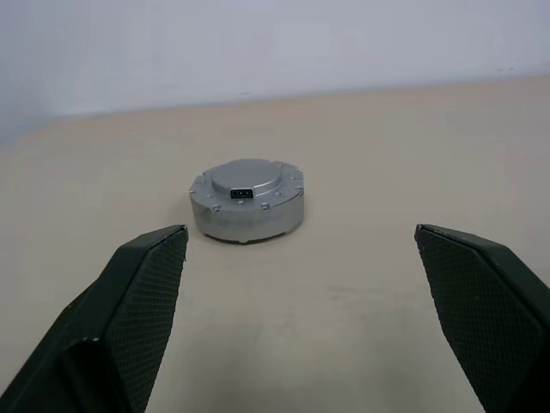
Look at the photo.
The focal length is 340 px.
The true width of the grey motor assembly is 8.0 centimetres.
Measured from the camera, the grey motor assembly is 23.3 centimetres away.
